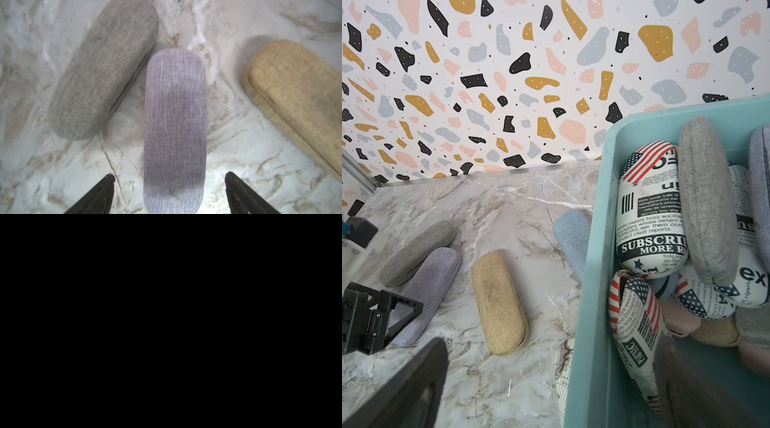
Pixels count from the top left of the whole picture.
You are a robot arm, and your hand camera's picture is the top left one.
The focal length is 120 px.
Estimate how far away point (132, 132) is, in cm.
14.3
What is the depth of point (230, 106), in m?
0.140
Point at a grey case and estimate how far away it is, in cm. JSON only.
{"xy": [103, 74], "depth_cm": 11.4}
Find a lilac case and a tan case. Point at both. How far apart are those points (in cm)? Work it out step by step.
Lilac case: at (175, 120), depth: about 11.1 cm
Tan case: at (292, 96), depth: about 10.6 cm
Difference in the image plane: about 10.6 cm
Depth difference = 11.1 - 10.6 = 0.5 cm
Total distance = sqrt(difference in the image plane^2 + depth difference^2) = sqrt(10.6^2 + 0.5^2) = 10.6 cm
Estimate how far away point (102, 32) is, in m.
0.118
